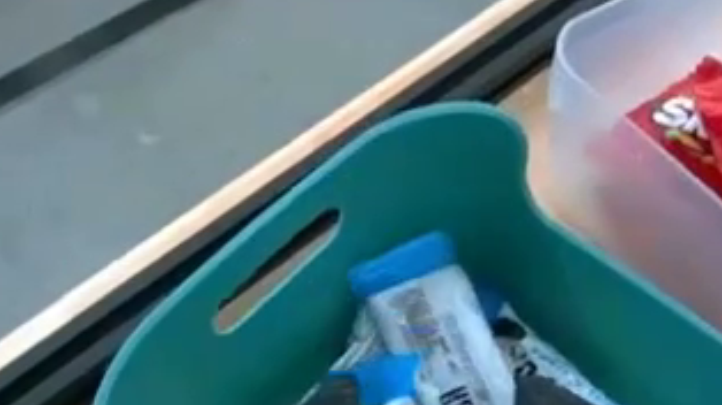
[INFO] d(the spot at (536, 258), the spot at (695, 120)) (m): 0.072
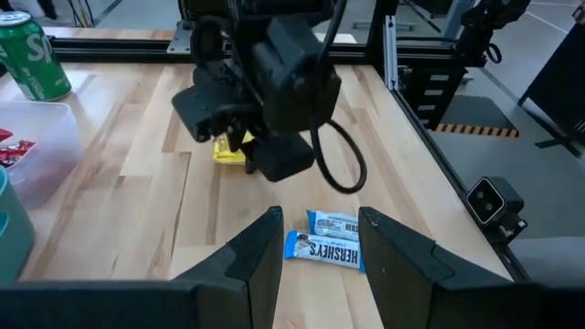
[INFO] d(the spot at (394, 97), the spot at (407, 25)) (m): 2.992
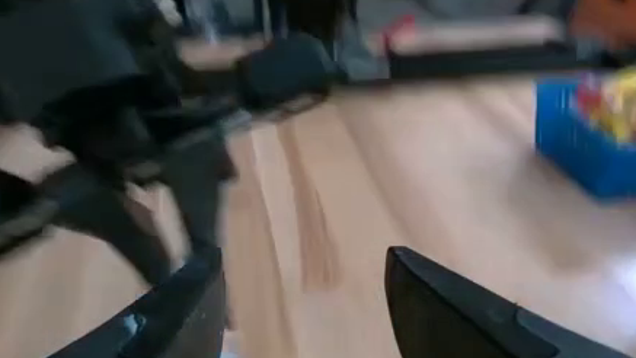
[INFO] d(the spot at (278, 149), the spot at (581, 232)) (m): 0.253
